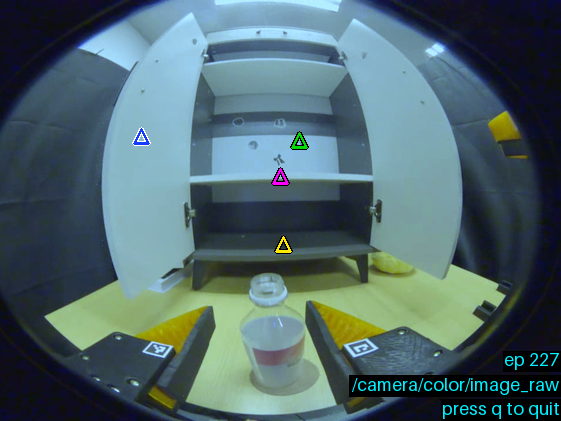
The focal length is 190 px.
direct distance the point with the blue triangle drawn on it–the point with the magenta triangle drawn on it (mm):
301
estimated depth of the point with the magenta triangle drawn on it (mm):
418
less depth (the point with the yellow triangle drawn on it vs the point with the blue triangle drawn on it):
point with the blue triangle drawn on it
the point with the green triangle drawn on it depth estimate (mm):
705
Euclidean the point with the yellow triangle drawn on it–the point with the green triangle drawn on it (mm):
467
